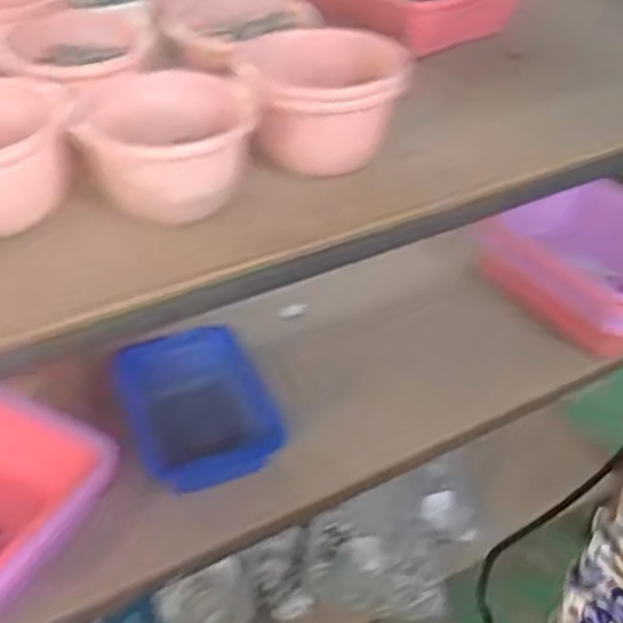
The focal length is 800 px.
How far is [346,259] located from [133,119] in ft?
0.76

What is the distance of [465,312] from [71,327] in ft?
2.32

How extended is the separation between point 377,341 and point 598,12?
1.757 ft

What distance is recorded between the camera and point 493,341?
47.03 inches

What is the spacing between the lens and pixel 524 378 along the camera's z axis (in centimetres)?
118.8

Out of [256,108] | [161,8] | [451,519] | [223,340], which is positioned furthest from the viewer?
[451,519]

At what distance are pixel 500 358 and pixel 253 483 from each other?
46.4 cm

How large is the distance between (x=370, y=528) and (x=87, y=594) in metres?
0.58

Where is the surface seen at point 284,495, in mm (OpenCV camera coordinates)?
(-31, 211, 916)

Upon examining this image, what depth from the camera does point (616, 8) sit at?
3.583ft

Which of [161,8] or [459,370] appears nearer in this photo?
[161,8]

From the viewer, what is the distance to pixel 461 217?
30.84 inches

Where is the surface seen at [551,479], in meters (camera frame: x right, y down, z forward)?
(0.458, 0.319, 1.526)

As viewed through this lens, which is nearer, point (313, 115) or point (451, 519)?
point (313, 115)

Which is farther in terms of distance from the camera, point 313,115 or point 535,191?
point 535,191

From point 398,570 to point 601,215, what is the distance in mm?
641

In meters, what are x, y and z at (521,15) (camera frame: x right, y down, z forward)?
(0.266, -0.375, 1.021)

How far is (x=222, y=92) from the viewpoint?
71.7 centimetres

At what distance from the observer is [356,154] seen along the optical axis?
30.18 inches

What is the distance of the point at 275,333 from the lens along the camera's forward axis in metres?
1.27

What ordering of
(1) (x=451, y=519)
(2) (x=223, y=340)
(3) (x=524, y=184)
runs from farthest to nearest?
(1) (x=451, y=519), (2) (x=223, y=340), (3) (x=524, y=184)

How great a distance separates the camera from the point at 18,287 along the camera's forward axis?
0.68 meters

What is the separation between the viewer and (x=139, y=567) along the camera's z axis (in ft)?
2.74
